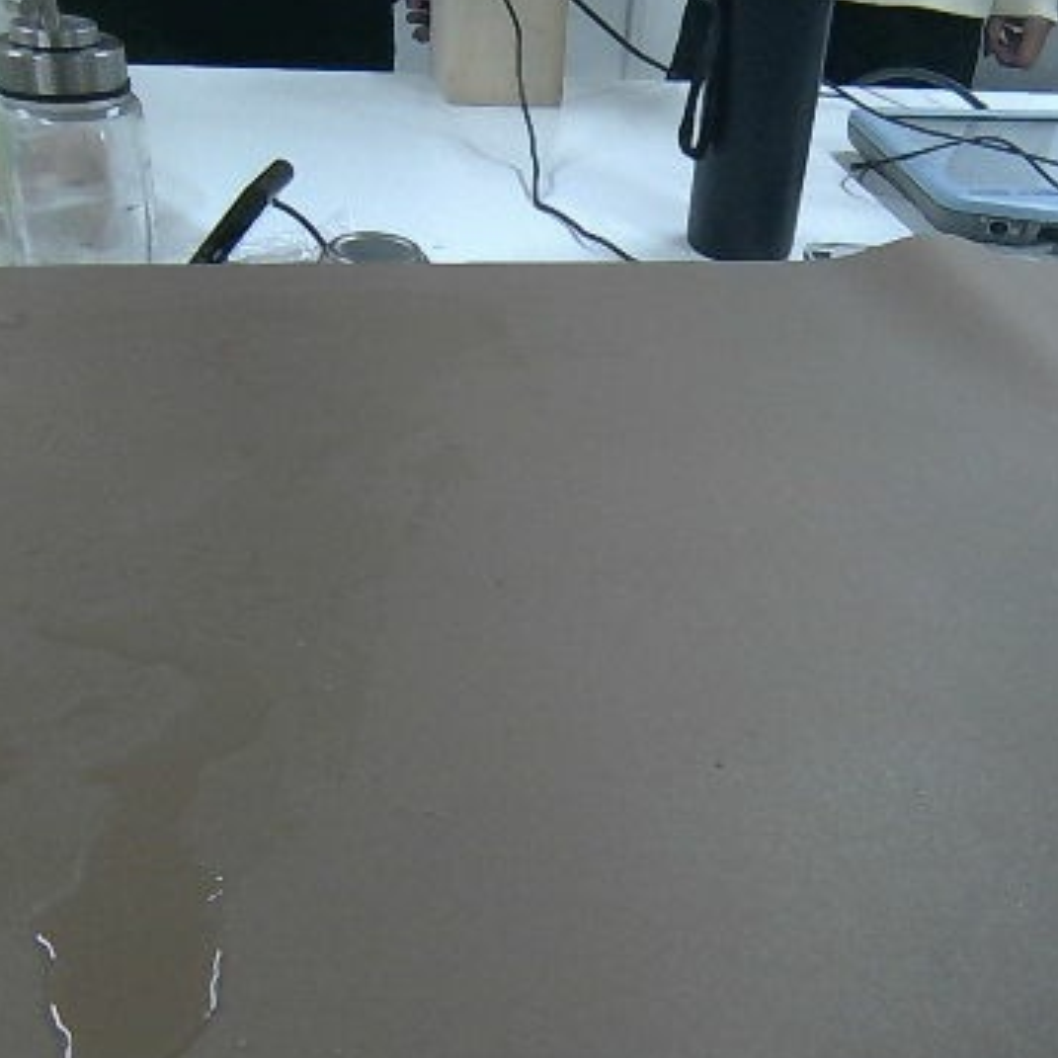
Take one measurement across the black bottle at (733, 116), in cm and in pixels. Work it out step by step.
Actual span ≈ 7.5 cm
Edge pixels: (688, 113), (809, 123)
Apparent span = √((809 − 688)² + (123 − 113)²) = 121 px
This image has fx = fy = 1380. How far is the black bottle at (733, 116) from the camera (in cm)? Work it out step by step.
Distance = focal length × actual span ÷ apparent span = 1380 × 7.5 ÷ 121 = 85.5 cm
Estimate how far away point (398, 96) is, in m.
1.095
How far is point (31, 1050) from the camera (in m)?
0.250
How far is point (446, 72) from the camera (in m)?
1.095
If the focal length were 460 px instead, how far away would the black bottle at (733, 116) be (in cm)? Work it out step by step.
Distance = focal length × actual span ÷ apparent span = 460 × 7.5 ÷ 121 = 28.5 cm
